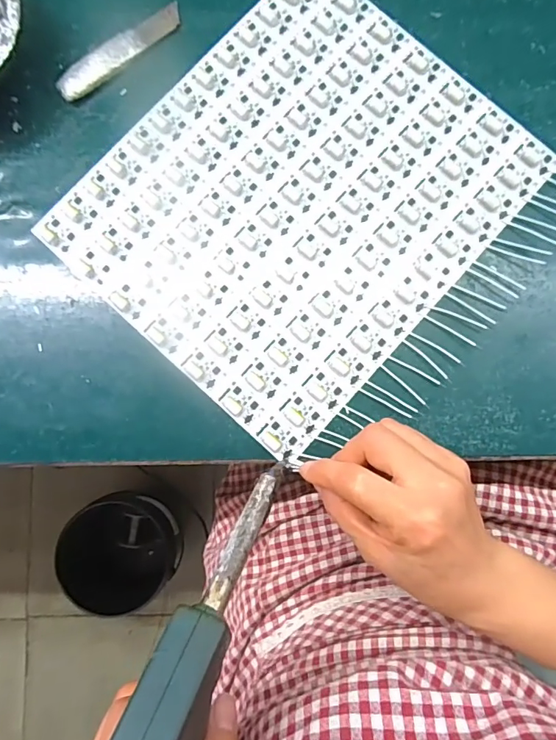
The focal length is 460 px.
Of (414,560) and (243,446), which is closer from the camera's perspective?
(414,560)

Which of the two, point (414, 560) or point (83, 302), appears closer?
point (414, 560)

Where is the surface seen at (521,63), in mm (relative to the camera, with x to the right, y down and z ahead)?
(181, -227, 345)

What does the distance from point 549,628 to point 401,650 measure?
0.295ft

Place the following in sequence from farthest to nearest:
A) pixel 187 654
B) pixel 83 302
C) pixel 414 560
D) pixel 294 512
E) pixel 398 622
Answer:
pixel 294 512 > pixel 83 302 > pixel 398 622 > pixel 414 560 > pixel 187 654

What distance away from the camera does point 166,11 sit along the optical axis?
350 millimetres

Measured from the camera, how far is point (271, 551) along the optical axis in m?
0.377

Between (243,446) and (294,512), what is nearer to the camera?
(243,446)

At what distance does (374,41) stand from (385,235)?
14.9 centimetres

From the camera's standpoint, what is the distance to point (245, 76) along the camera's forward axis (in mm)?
342

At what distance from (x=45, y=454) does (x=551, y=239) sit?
37.6 cm

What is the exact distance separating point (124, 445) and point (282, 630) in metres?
0.181

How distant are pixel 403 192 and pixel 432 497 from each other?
0.703ft

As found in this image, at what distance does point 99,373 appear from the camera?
0.316m

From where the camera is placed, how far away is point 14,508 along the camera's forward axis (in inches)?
39.74

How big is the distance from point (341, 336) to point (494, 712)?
21.9 centimetres

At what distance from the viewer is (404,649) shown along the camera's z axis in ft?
0.949

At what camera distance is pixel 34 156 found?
1.118 ft

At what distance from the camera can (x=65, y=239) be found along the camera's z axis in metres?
0.328

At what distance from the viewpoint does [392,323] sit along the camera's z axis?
0.314 meters

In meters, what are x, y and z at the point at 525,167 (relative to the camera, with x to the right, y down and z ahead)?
(0.177, -0.144, 0.329)

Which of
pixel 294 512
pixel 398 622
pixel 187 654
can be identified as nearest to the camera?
pixel 187 654

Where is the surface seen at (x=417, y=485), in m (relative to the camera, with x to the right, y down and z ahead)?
(0.074, 0.062, 0.242)
